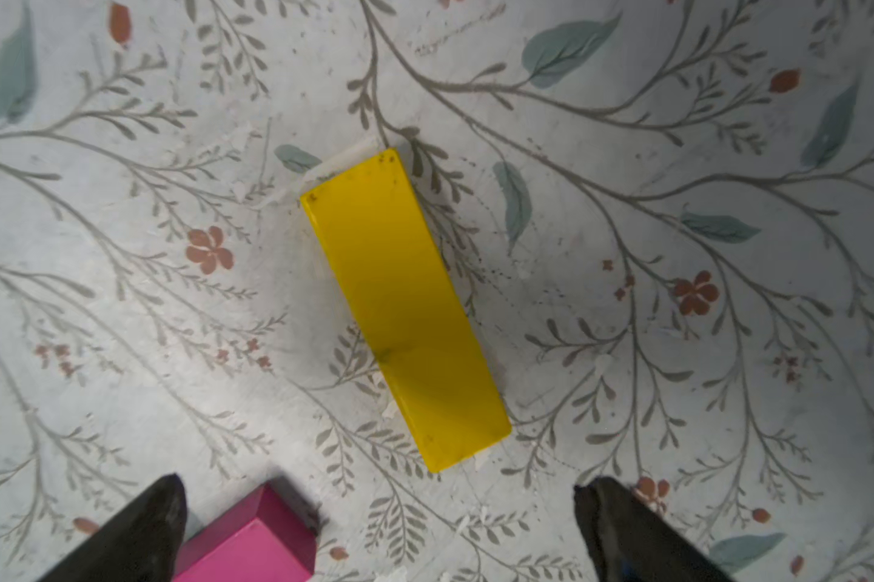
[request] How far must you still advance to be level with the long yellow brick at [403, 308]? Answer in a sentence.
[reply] For the fingertips to be even with the long yellow brick at [403, 308], the arm must advance 3.8 cm.
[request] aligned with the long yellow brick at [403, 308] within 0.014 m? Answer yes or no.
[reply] No
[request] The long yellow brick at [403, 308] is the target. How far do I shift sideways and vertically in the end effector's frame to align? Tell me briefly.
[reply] Go 0.2 cm right and 2.6 cm up.
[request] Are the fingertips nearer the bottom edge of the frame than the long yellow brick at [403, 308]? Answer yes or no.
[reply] Yes.
